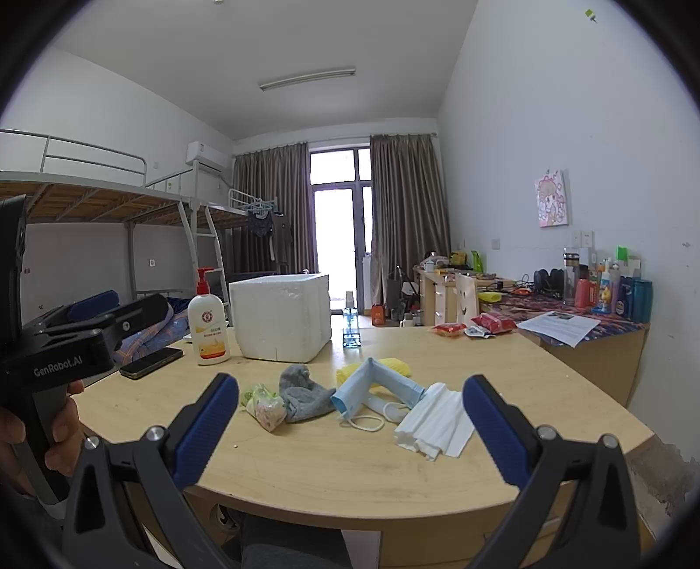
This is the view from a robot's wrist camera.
- the spot at (x=161, y=249) distance to camera: 2.50 m
- camera range to the spot at (x=134, y=201): 1.38 m
- the spot at (x=251, y=177) z-depth: 3.76 m
- deeper object, the spot at (x=515, y=182) vs the spot at (x=257, y=173): The spot at (x=257, y=173)
- 3D distance between the spot at (x=251, y=177) and the spot at (x=161, y=249): 1.95 m
- the spot at (x=351, y=258) distance to camera: 3.99 m
